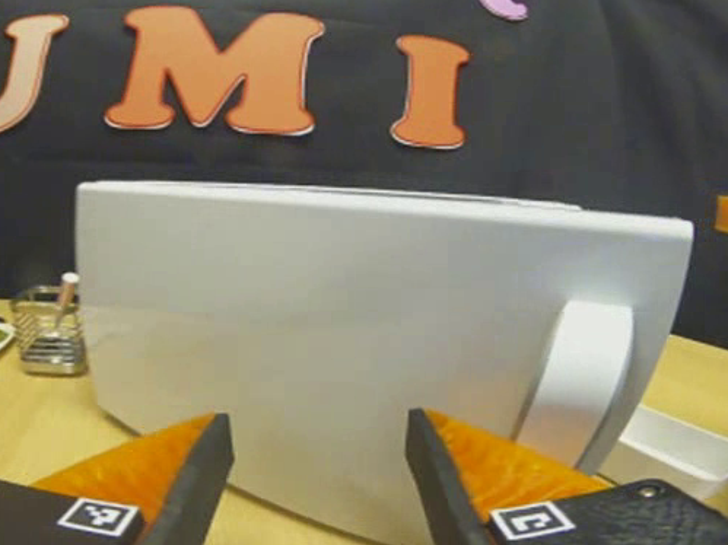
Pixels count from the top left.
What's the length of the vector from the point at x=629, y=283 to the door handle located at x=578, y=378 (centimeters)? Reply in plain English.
Approximately 4.0 centimetres.
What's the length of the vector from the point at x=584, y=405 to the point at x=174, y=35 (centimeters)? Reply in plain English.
Approximately 86.7 centimetres.
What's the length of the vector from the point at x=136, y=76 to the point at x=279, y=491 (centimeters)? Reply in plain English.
Approximately 77.9 centimetres.
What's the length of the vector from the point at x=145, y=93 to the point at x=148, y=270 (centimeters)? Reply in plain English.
Approximately 62.5 centimetres.
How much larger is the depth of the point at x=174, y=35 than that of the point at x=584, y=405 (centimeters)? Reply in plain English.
The point at x=174, y=35 is farther by 55.3 centimetres.
